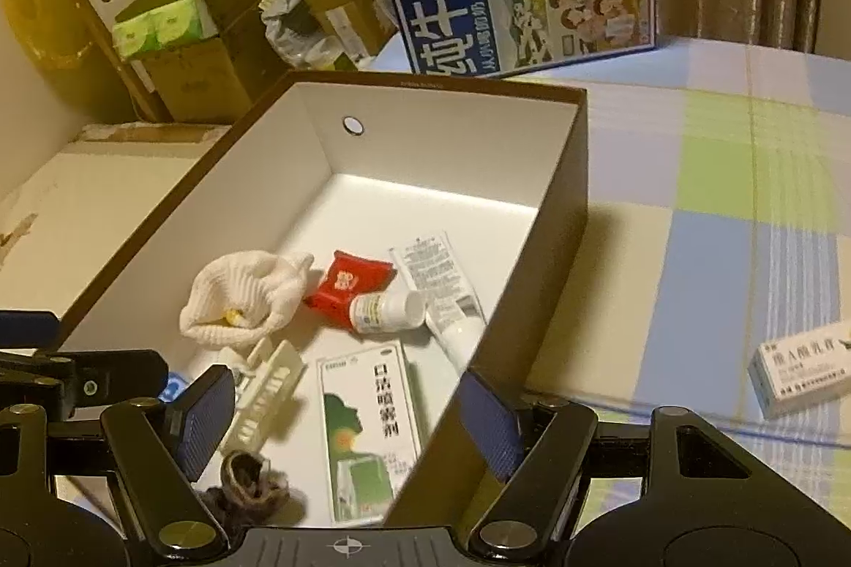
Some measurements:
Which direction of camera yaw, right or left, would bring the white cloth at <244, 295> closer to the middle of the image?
left

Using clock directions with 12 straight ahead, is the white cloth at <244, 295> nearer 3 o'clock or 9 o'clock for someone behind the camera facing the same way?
9 o'clock

